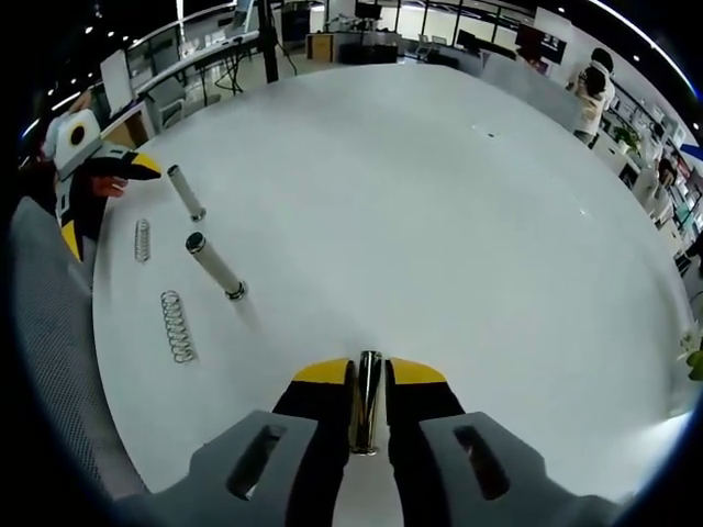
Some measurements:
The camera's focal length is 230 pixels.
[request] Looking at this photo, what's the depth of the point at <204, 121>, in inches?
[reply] Approximately 12.6 in
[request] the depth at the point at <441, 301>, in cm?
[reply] Approximately 14.6 cm
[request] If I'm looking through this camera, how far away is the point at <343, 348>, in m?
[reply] Approximately 0.128 m
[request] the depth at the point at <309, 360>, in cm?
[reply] Approximately 12.2 cm
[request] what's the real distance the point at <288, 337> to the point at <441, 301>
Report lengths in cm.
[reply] Approximately 10.0 cm
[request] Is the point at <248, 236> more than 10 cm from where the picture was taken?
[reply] Yes
